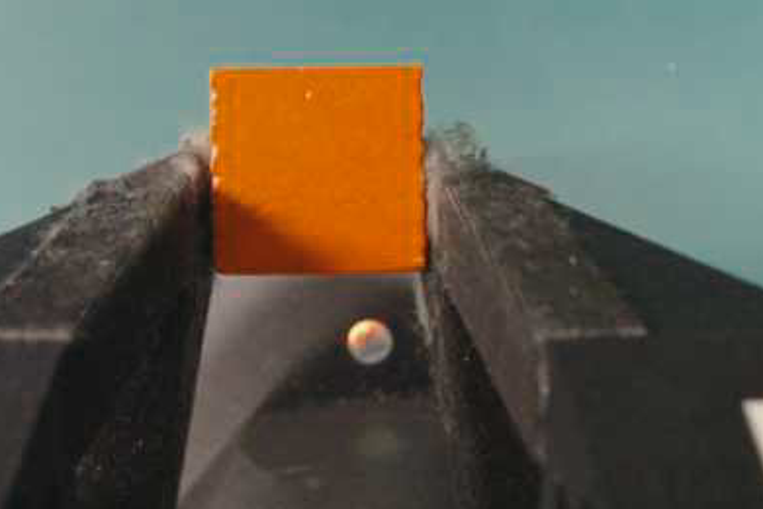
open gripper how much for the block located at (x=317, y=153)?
2.5 centimetres

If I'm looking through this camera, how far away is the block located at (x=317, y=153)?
15.0 centimetres

